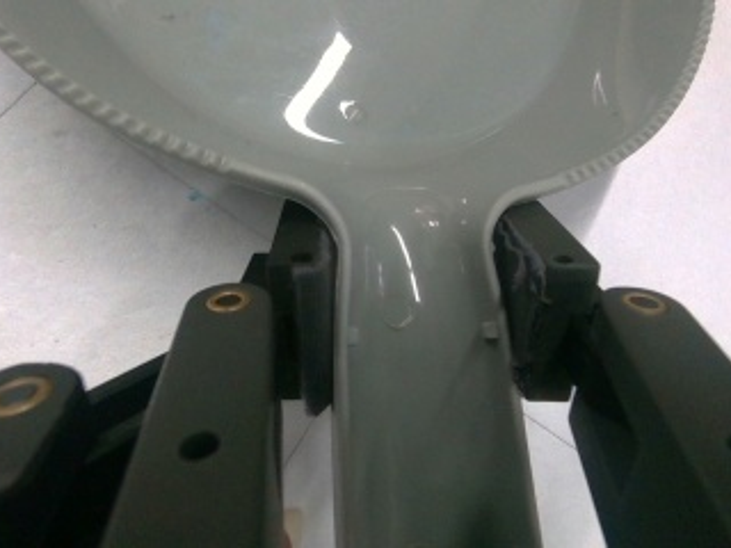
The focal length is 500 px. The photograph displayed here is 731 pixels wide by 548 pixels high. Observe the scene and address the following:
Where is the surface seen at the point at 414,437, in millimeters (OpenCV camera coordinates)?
(8, 26, 77)

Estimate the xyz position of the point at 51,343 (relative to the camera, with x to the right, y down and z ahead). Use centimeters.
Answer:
(-6.4, 1.4, 10.1)

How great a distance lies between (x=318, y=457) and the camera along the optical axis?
10.7 centimetres

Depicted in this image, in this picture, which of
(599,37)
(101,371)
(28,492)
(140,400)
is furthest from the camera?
(599,37)

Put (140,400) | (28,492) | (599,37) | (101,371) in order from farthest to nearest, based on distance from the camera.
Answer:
(599,37) > (101,371) > (140,400) > (28,492)

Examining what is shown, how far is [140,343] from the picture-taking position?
10.5 cm

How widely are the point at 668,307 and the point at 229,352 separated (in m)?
0.065

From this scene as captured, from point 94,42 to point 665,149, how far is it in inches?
5.95

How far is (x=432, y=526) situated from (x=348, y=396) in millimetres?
23

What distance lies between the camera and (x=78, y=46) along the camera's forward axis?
0.304 ft

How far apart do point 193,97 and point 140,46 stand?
0.015 metres

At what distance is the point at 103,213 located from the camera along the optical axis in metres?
0.109

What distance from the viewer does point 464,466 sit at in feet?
0.248

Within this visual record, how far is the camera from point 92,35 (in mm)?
100

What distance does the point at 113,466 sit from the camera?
0.065 meters

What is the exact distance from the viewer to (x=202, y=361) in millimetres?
64

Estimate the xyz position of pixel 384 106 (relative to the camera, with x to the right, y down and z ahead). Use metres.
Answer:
(0.005, -0.040, 0.118)

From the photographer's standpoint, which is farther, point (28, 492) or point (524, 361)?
point (524, 361)

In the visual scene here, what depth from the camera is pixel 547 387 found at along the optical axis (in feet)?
0.279

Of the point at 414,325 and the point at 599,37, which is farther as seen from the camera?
the point at 599,37

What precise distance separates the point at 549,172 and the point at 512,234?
0.075ft

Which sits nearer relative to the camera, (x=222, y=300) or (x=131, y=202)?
(x=222, y=300)

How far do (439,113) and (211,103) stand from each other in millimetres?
53
